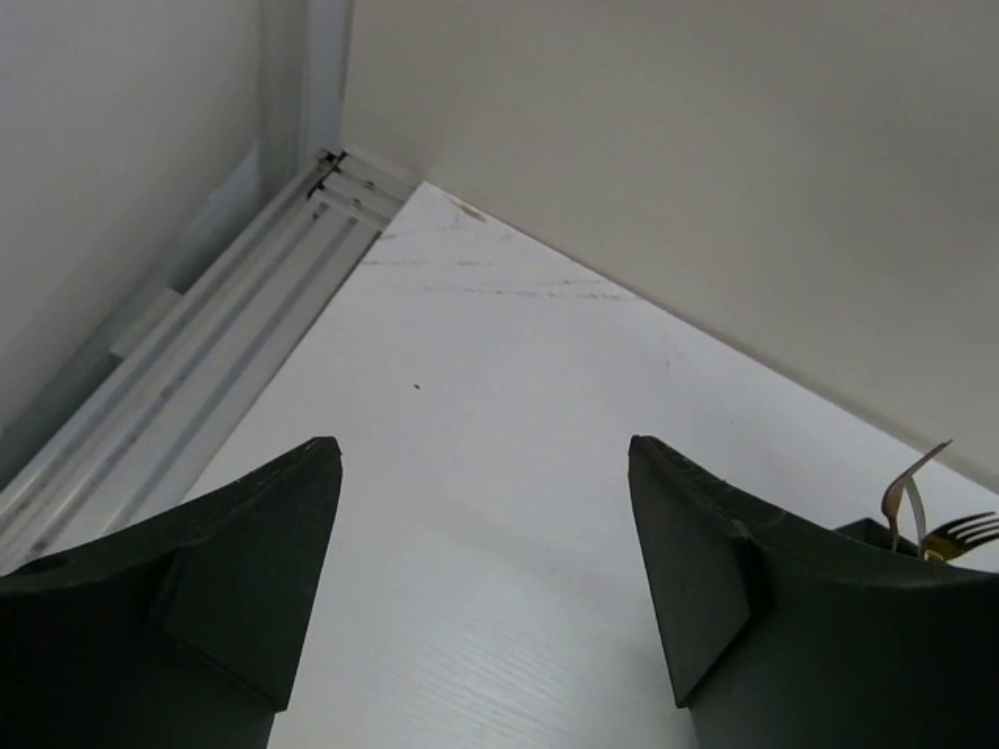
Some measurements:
The sideways correction needed to align the end effector with the gold fork at (973, 531) is 28.4cm right.
Projected onto the approach axis, the distance from the fingertips to the gold fork at (973, 531) comes to 7.4cm.
